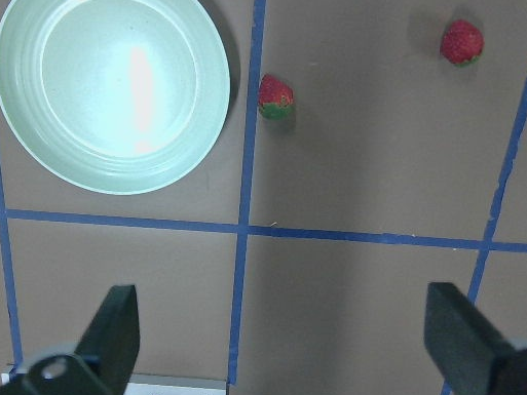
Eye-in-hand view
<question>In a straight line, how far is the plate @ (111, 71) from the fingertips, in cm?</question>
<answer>31.2 centimeters in a straight line.</answer>
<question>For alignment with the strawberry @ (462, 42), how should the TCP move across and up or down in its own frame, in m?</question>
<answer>Go 0.152 meters right and 0.097 meters up.</answer>
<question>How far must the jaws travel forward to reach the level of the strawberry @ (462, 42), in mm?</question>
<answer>Close to 243 millimeters.</answer>
